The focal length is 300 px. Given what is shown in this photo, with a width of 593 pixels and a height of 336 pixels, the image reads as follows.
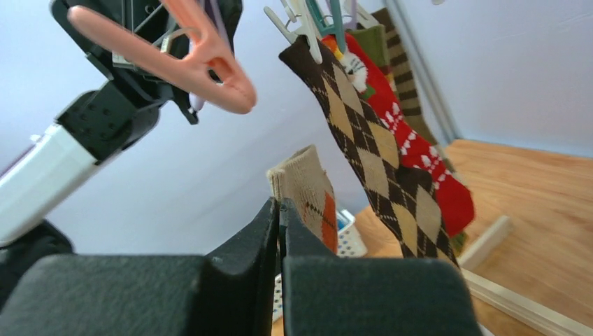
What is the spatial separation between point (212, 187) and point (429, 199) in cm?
57.8

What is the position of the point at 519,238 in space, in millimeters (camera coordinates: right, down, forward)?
(349, 111, 459)

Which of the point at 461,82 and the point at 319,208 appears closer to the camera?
the point at 319,208

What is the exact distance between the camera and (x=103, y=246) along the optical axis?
2.282 ft

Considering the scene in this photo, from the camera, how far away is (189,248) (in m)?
0.745

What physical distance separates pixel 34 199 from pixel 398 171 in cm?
36.6

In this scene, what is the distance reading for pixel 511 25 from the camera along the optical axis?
52.3 centimetres

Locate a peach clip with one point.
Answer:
(175, 52)

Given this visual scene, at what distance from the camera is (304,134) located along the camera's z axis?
2.461 feet

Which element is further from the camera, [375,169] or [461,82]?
[461,82]

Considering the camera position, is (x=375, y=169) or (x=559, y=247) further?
(x=559, y=247)

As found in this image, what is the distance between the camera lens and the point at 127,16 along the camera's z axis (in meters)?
0.202

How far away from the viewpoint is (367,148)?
22.3cm

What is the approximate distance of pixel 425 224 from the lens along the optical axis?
0.747 feet

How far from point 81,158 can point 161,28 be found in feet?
0.612

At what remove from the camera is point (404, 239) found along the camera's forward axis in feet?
0.712

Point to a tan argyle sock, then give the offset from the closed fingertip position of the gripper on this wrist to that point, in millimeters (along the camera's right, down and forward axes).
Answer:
(304,185), offset (12, -9, 15)

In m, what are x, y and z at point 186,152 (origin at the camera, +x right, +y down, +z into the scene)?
(-0.248, -0.033, 0.694)

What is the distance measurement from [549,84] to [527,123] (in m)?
0.105
